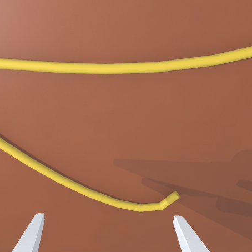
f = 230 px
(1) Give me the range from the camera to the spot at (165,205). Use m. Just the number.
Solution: 0.215
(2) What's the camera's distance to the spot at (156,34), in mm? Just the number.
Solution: 153
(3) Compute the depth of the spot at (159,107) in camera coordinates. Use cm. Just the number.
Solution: 17.7
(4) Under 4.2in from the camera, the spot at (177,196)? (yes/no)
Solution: no
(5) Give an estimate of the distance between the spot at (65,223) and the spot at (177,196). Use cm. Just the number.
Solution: 11.3
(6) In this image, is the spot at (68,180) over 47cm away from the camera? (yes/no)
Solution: no
